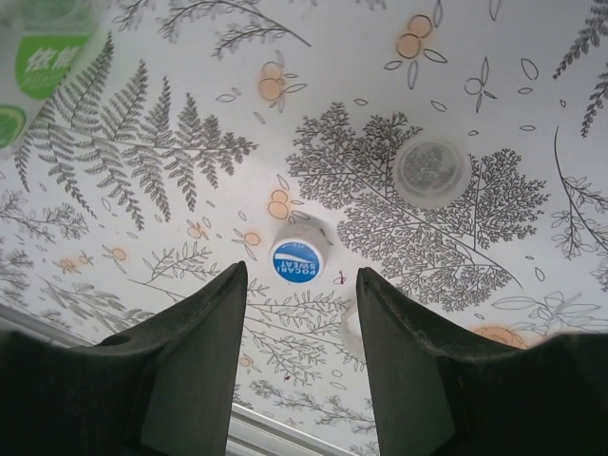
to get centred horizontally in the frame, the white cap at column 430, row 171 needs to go left.
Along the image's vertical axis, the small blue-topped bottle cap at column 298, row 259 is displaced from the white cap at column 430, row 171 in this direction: down.
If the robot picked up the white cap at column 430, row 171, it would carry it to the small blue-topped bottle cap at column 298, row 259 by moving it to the left in the frame.
